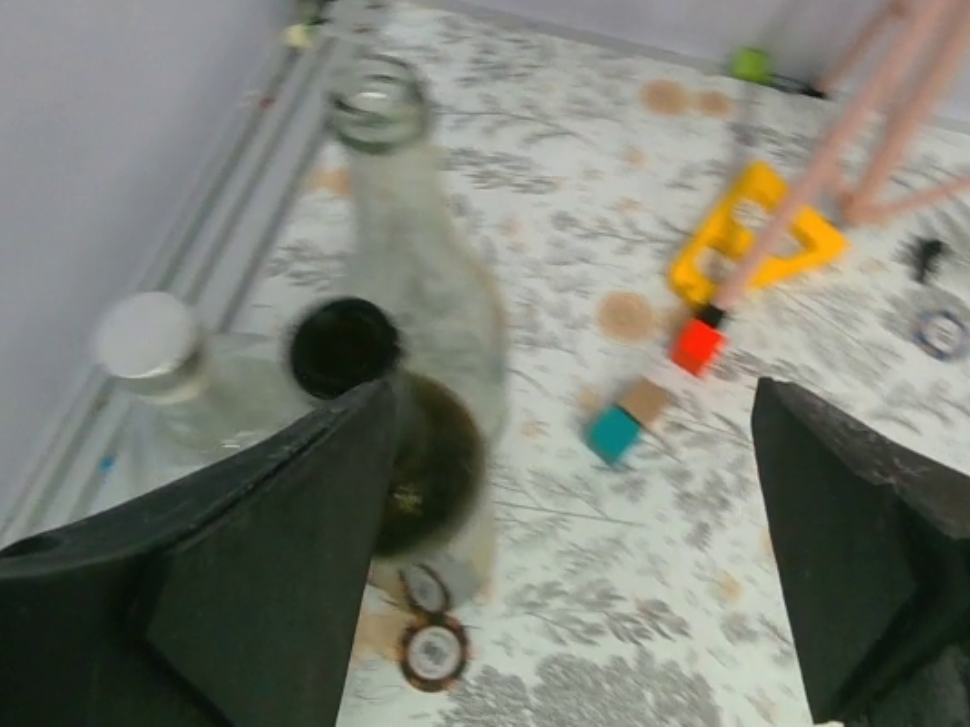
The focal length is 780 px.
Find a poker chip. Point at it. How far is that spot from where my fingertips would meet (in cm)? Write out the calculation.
Where the fingertips would meet: pixel (573, 398), depth: about 14.9 cm
Poker chip: pixel (435, 644), depth: about 43.1 cm
Ahead = object depth - fingertip depth = 43.1 - 14.9 = 28.2 cm
Right of the fingertips: about -8.1 cm
Down from the fingertips: about 17.3 cm
Distance = sqrt(ahead^2 + right^2 + down^2) = sqrt(28.2^2 + (-8.1)^2 + 17.3^2) = 34.1 cm
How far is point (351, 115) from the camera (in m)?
0.23
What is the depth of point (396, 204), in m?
0.26
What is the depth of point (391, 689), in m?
0.42
